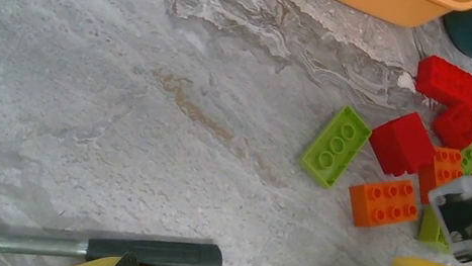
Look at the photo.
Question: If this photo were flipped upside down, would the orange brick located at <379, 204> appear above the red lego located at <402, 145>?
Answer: Yes.

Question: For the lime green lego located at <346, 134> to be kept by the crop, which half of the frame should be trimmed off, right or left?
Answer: Left.

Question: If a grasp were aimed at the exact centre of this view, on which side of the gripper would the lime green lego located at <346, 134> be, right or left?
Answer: Right.

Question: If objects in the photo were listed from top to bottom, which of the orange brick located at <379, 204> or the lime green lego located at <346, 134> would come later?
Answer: The orange brick.

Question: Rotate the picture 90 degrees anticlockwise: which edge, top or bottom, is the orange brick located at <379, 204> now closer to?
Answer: Top.

